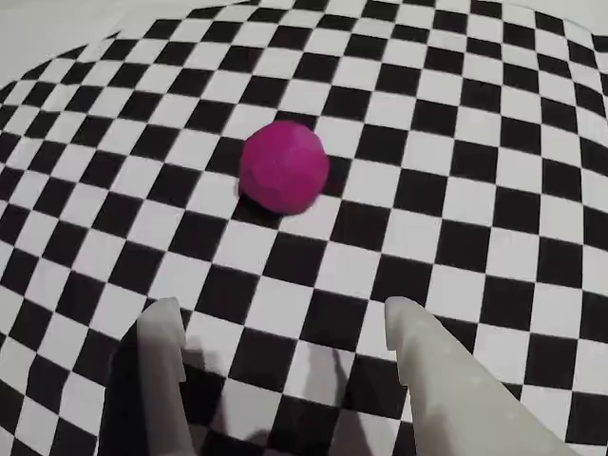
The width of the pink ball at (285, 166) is 33 mm.
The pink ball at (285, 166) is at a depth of 180 mm.
